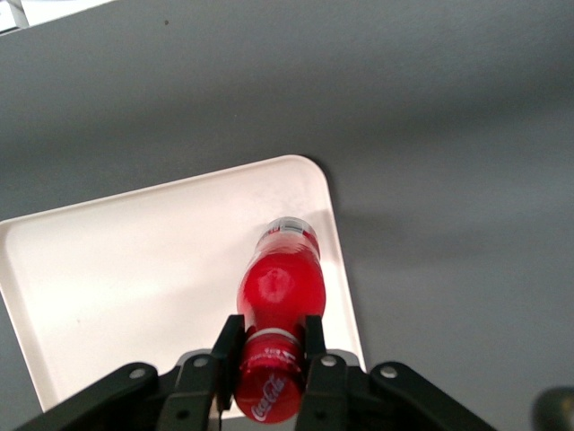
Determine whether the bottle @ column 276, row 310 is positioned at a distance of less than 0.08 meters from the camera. nope
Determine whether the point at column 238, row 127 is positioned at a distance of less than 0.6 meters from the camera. yep
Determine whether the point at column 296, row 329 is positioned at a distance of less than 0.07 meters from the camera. nope
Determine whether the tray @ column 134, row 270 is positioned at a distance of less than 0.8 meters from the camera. yep
